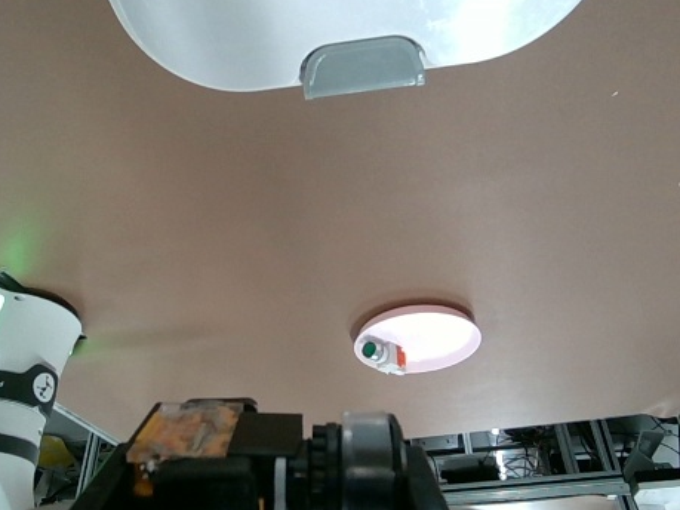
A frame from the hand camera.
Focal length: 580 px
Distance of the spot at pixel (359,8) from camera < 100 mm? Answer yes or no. no
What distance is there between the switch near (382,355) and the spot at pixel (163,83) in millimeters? roughly 526 mm
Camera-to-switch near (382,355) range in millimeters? roughly 862 mm
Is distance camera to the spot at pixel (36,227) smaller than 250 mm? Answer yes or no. no
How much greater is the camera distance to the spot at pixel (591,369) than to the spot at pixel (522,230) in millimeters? roughly 315 mm
